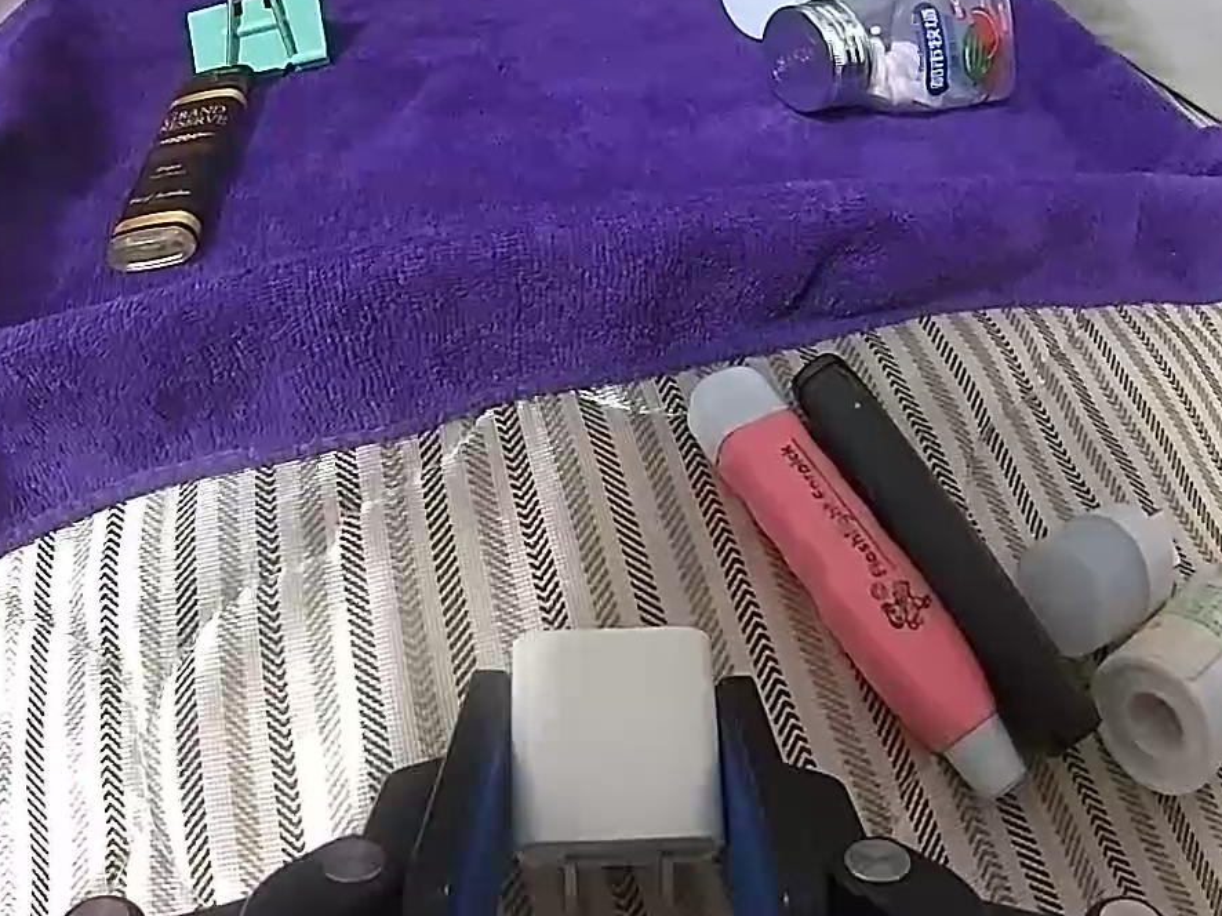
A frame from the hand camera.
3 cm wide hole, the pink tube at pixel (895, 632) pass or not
yes
